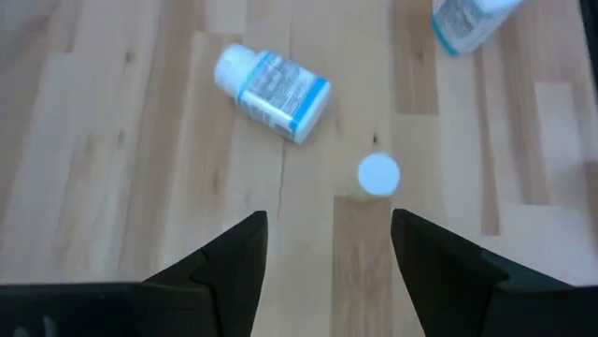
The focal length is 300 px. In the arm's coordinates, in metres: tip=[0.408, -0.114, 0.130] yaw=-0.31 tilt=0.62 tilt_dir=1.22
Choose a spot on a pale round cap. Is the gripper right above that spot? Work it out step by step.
Pale round cap: at (378, 173)
Where the gripper would land: (311, 242)
Error right in the image ~ 0.040 m
Error up in the image ~ 0.038 m
Image right, in the arm's axes = (cos(yaw), sin(yaw)) = (cos(-0.31), sin(-0.31)) = (0.952, -0.305)
Image up, in the arm's axes = (-sin(yaw), cos(yaw)) = (0.305, 0.952)
Move = error right * image right + error up * image up = 0.040 * (0.952, -0.305) + 0.038 * (0.305, 0.952) = (0.050, 0.024) m
Goal = tip + move = (0.408, -0.114) + (0.050, 0.024) = (0.458, -0.090) m
Length of the move = sqrt(0.050**2 + 0.024**2) = 0.055 m
Lined up (within 0.02 m)? 0.055 >= 0.02, so no
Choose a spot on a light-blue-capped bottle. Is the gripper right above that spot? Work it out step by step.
Light-blue-capped bottle: at (465, 19)
Where the gripper would land: (311, 242)
Error right in the image ~ 0.125 m
Error up in the image ~ 0.170 m
Image right, in the arm's axes = (cos(yaw), sin(yaw)) = (cos(-0.31), sin(-0.31)) = (0.952, -0.305)
Image up, in the arm's axes = (-sin(yaw), cos(yaw)) = (0.305, 0.952)
Move = error right * image right + error up * image up = 0.125 * (0.952, -0.305) + 0.170 * (0.305, 0.952) = (0.171, 0.124) m
Goal = tip + move = (0.408, -0.114) + (0.171, 0.124) = (0.579, 0.010) m
Length of the move = sqrt(0.171**2 + 0.124**2) = 0.211 m
Lined up (within 0.02 m)? 0.211 >= 0.02, so no
